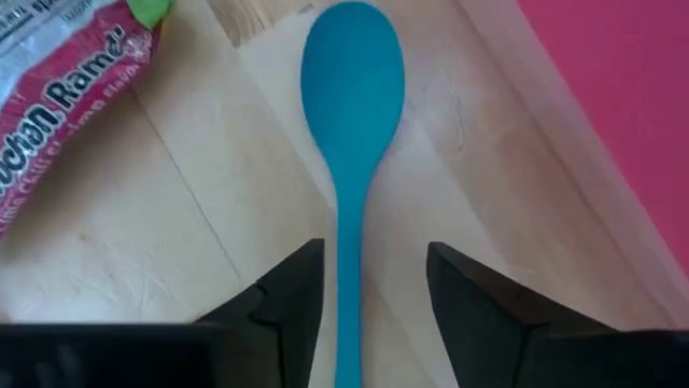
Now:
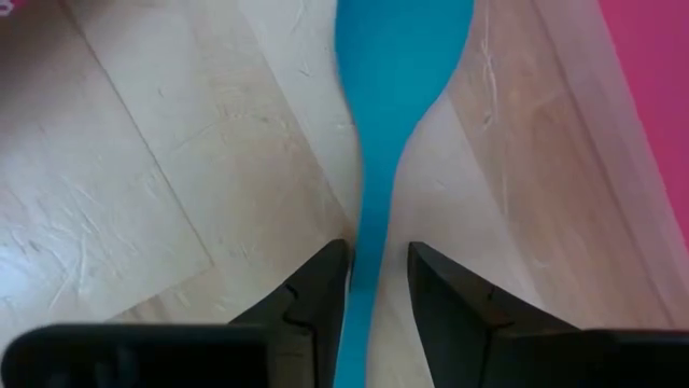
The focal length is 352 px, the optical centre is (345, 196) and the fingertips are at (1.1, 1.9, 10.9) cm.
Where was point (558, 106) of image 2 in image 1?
[522, 130]
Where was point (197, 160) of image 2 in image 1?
[228, 198]
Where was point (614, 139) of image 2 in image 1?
[578, 154]
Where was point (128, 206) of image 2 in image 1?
[178, 240]
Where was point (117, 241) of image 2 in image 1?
[170, 270]
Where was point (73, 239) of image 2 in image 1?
[138, 270]
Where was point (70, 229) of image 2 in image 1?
[136, 262]
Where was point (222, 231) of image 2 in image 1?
[250, 254]
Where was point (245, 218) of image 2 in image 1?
[267, 243]
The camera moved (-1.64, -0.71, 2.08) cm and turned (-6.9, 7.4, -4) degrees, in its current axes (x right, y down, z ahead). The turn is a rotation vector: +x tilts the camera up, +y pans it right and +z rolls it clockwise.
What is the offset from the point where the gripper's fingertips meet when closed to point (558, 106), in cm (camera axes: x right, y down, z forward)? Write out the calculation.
In image 1: (522, 130)
Lens distortion: small
With the camera's turn undone = (522, 130) rotated by (6.9, -7.4, 4) degrees = (478, 101)
Shift in x = 478 - 558 = -80 px
Pixels from centre = 478 - 345 = 133 px
Depth = (focal length * move right - pixels from centre * move ahead) / shift = (352 * (-1.64) - 133 * 2.08) / (-80) = (-577.28 - 276.64) / (-80) = -853.92 / (-80) = 10.7 cm
Right of the camera = (x - centre x) * depth / focal length = (558 - 345) * 10.7 / 352 = 6.5 cm
Down from the camera = (y - centre y) * depth / focal length = (106 - 196) * 10.7 / 352 = -2.7 cm
Offset = (right, down, depth) - fingertips = (6.5, -2.7, 10.7) - (1.1, 1.9, 10.9) = (5.4, -4.6, -0.2) cm
Is that point where the fingertips would close? no
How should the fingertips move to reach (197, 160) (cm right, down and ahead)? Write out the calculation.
In image 1: (228, 198)
Lens distortion: small
With the camera's turn undone = (228, 198) rotated by (6.9, -7.4, 4) degrees = (175, 144)
Shift in x = 175 - 197 = -22 px
Pixels from centre = 175 - 345 = -170 px
Depth = (focal length * move right - pixels from centre * move ahead) / shift = (352 * (-1.64) - (-170) * 2.08) / (-22) = (-577.28 - (-353.6)) / (-22) = -223.68 / (-22) = 10.2 cm
Right of the camera = (x - centre x) * depth / focal length = (197 - 345) * 10.2 / 352 = -4.3 cm
Down from the camera = (y - centre y) * depth / focal length = (160 - 196) * 10.2 / 352 = -1.0 cm
Offset = (right, down, depth) - fingertips = (-4.3, -1.0, 10.2) - (1.1, 1.9, 10.9) = (-5.4, -2.9, -0.7) cm
Is that point where the fingertips would close? no
